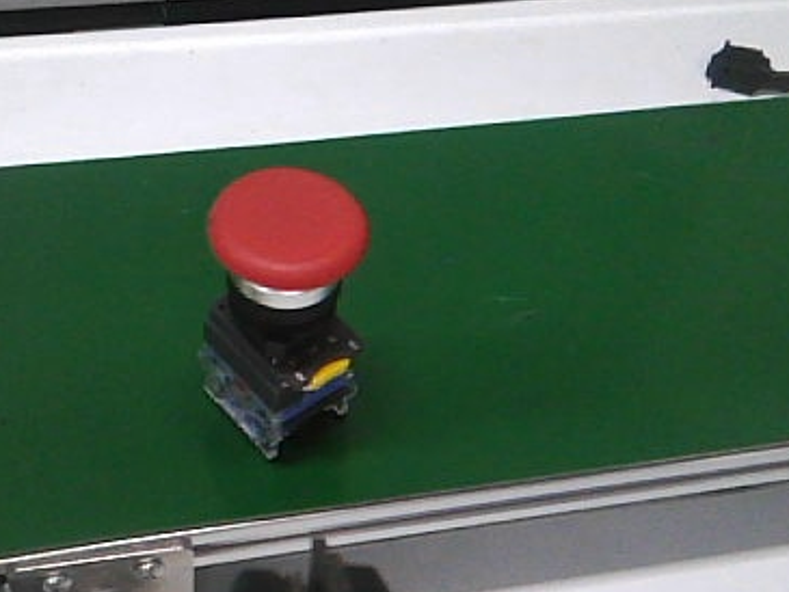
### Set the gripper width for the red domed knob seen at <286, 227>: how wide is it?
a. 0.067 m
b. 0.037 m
b. 0.037 m

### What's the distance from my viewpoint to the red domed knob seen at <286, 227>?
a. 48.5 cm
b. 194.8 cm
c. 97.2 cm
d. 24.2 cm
d. 24.2 cm

